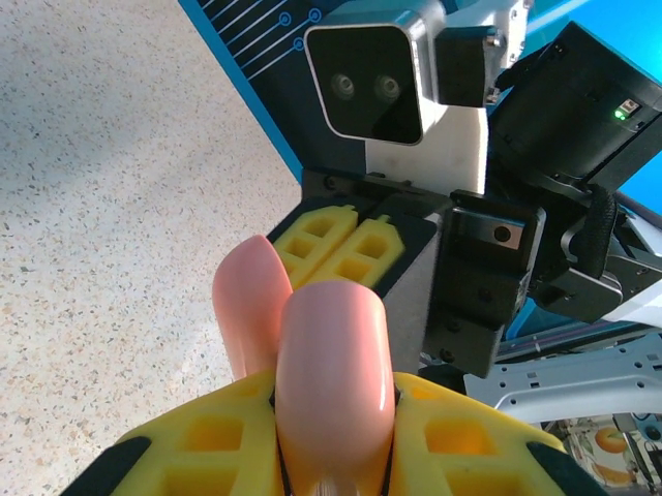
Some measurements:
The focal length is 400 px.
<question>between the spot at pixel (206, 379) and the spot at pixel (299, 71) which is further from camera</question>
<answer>The spot at pixel (299, 71)</answer>
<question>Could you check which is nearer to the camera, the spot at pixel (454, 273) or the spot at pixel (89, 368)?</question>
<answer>The spot at pixel (454, 273)</answer>
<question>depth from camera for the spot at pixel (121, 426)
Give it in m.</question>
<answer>About 0.257 m</answer>
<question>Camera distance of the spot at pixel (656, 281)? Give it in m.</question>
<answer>About 0.231 m</answer>
